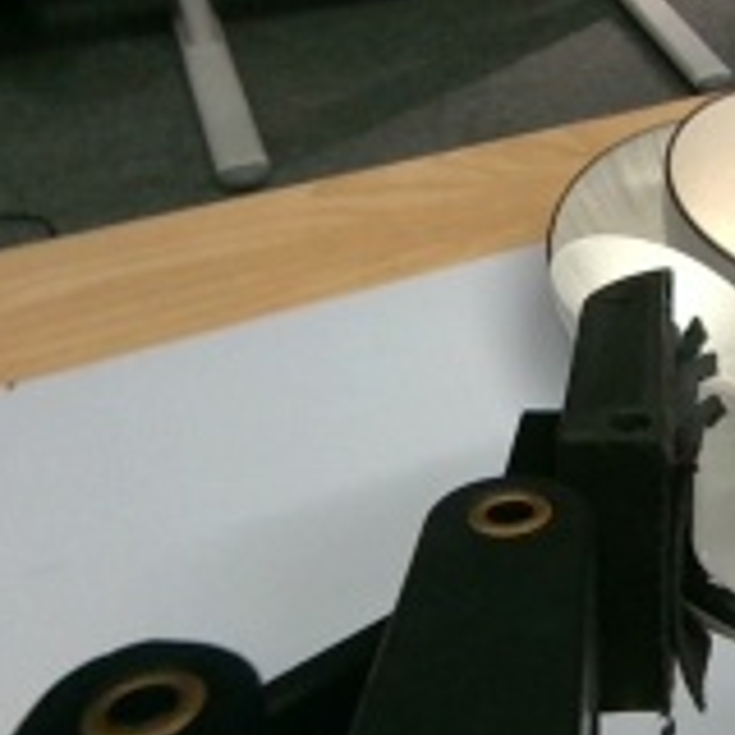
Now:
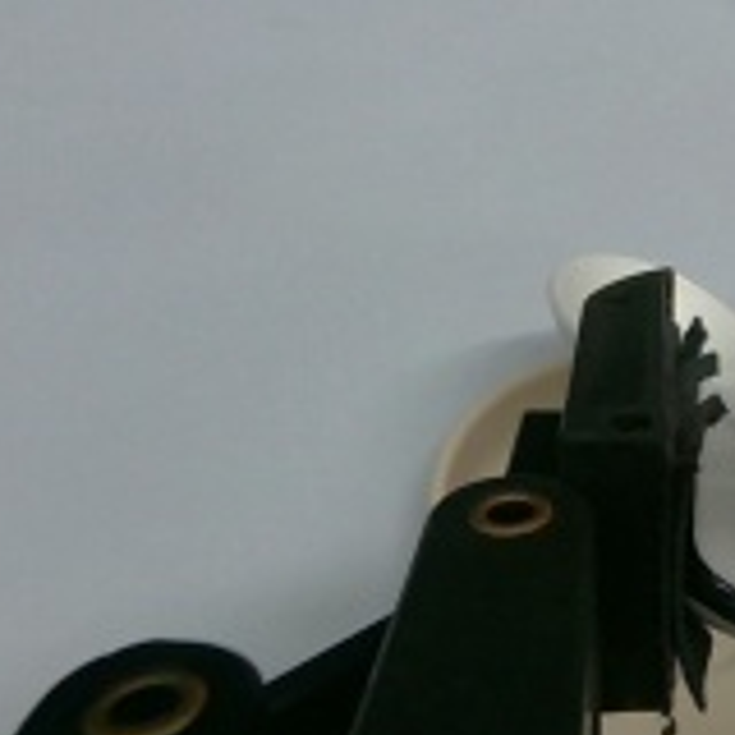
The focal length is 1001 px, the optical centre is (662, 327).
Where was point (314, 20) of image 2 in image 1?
[75, 559]
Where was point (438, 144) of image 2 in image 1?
out of view
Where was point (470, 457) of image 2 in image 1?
out of view
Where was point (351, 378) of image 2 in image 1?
out of view
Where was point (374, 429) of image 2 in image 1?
out of view
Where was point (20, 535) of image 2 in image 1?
out of view
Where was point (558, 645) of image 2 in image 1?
on the gripper
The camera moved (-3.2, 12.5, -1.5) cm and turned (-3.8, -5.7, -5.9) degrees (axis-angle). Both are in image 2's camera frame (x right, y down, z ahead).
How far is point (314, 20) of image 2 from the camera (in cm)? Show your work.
Match in image 1: (75, 559)
Lens distortion: small
With the camera's turn undone = (75, 559) rotated by (3.8, 5.7, 5.9) degrees = (191, 428)
Shift in y = 428 - 20 = 408 px
Pixels from centre = 428 - 327 = 101 px
Depth = (focal length · move down - pixels from centre · move ahead) / shift = (1001 · 12.5 - 101 · (-1.5)) / 408 = (12512.5 - (-151.5)) / 408 = 12664 / 408 = 31.0 cm
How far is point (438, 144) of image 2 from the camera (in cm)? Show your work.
Match in image 1: out of view, so can't triangulate
Depth ≈ 27.5 cm
